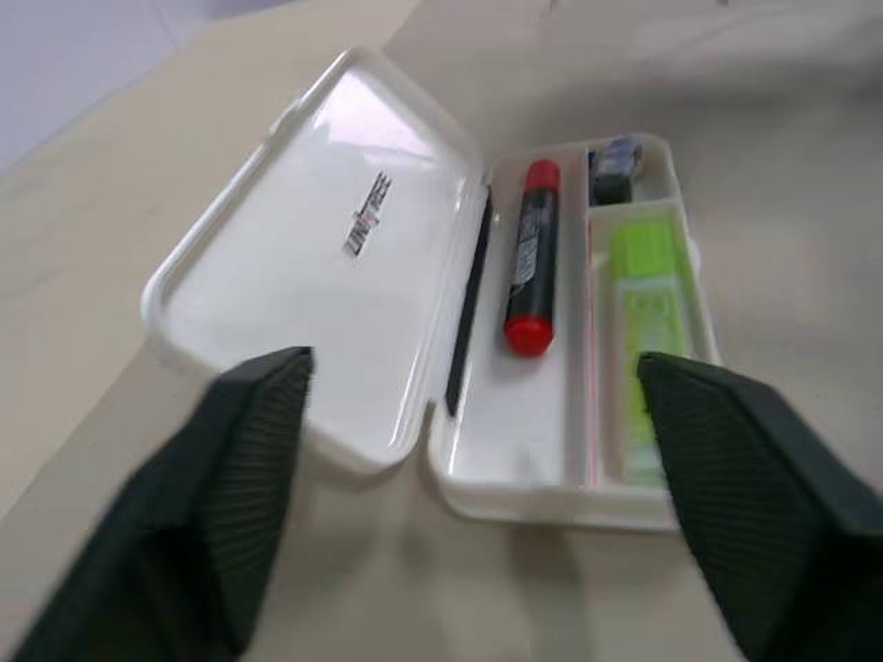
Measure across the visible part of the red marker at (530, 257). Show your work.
Real span ≈ 1.5 cm
Opposite edges: (515, 257), (555, 258)
Apparent span = sqrt((555 - 515)^2 + (258 - 257)^2) = 40 px
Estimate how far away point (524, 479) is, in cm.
16.0
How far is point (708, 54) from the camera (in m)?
0.33
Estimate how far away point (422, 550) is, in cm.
15.6
